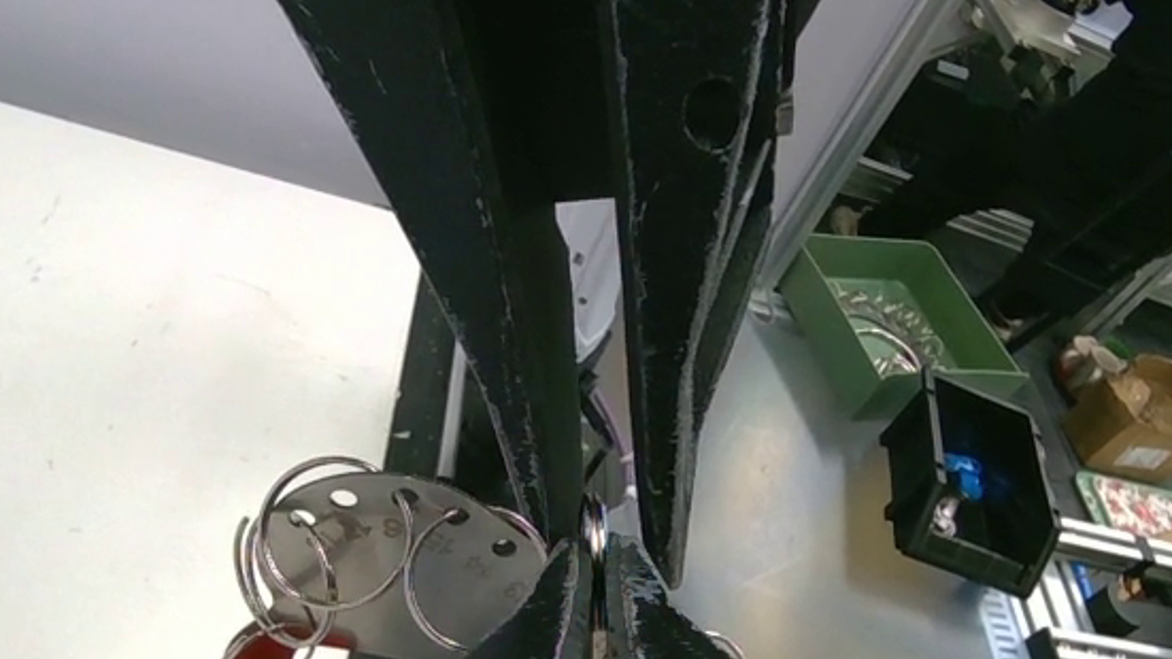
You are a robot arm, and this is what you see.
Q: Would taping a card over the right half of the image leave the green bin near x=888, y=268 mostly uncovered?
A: No.
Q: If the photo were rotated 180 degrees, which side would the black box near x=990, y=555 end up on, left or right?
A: Left.
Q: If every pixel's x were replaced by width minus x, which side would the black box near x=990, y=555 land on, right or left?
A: Left.
